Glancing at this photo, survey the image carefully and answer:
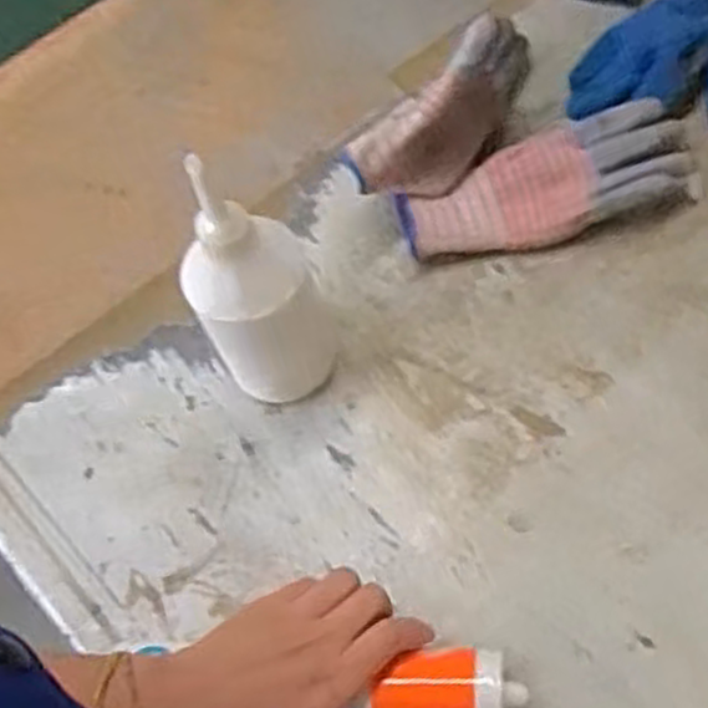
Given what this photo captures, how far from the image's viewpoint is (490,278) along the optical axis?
25.92 inches

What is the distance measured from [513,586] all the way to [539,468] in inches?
3.03

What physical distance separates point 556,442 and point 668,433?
0.228 ft

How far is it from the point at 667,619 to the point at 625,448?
0.108m

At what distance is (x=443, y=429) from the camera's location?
24.27 inches

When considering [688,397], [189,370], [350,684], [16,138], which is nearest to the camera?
[350,684]

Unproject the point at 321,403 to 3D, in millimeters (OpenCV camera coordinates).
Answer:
(-19, 34, 633)

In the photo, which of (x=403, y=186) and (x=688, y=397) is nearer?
(x=688, y=397)

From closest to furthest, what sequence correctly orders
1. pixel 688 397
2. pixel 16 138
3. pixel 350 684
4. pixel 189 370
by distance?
1. pixel 350 684
2. pixel 688 397
3. pixel 189 370
4. pixel 16 138

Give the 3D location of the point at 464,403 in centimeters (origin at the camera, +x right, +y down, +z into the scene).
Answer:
(7.3, 3.3, 62.0)

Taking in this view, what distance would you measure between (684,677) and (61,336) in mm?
469

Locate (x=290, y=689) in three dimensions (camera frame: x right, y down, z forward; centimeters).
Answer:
(-3.0, 16.7, 47.1)

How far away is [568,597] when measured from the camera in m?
0.550

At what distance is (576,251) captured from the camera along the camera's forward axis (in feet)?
2.168

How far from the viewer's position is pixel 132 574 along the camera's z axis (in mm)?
601

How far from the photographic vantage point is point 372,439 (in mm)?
619

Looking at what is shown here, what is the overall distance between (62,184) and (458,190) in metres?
0.301

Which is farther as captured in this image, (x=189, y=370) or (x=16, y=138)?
(x=16, y=138)

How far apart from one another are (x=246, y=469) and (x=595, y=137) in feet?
1.069

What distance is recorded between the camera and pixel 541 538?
1.864 ft

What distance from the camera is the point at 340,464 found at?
0.615 metres

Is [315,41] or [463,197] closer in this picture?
[463,197]

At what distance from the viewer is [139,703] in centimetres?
45.2
